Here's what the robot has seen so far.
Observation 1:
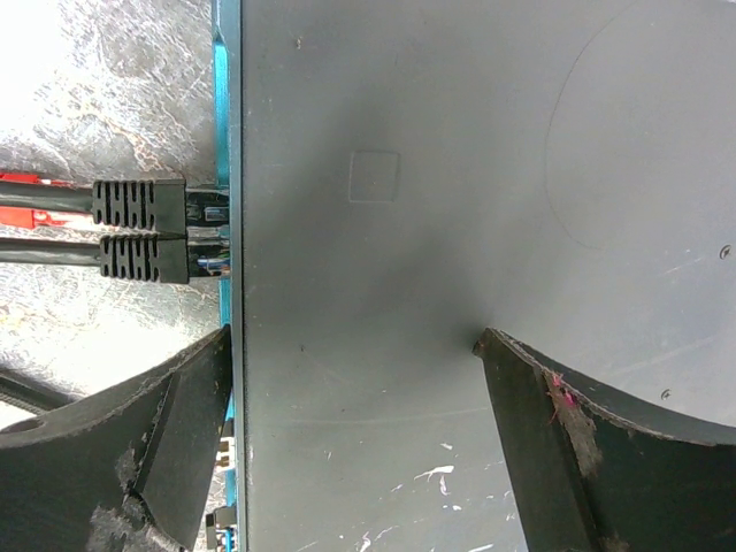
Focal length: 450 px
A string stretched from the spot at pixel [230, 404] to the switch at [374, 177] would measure 8.0 cm.
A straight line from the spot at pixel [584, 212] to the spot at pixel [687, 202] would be 4.9 cm long.
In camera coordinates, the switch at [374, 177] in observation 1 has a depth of 11.9 cm.
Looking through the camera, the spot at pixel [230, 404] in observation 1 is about 13.7 cm away.
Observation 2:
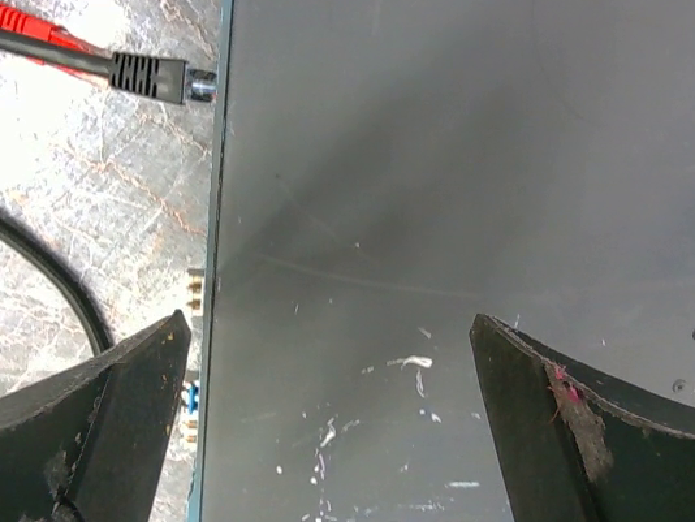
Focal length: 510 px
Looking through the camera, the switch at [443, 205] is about 16.9 cm away.
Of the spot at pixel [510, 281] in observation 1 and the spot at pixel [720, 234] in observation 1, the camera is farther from the spot at pixel [720, 234] in observation 1.
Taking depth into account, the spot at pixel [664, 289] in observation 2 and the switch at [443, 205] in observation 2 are 9.9 cm apart.
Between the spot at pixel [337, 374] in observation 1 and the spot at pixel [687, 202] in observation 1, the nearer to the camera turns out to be the spot at pixel [337, 374] in observation 1.
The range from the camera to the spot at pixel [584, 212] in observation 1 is 14.9 cm.
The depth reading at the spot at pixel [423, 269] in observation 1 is 13.5 cm.
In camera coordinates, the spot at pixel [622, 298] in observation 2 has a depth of 19.4 cm.
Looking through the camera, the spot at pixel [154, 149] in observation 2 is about 18.5 cm away.
